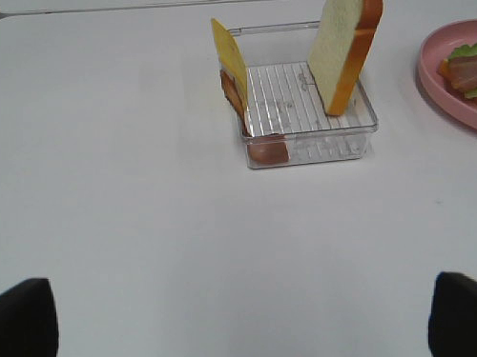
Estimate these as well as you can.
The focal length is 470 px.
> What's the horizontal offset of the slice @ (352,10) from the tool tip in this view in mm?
113mm to the right
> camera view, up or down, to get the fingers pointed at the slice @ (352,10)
up
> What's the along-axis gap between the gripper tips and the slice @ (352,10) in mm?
392mm
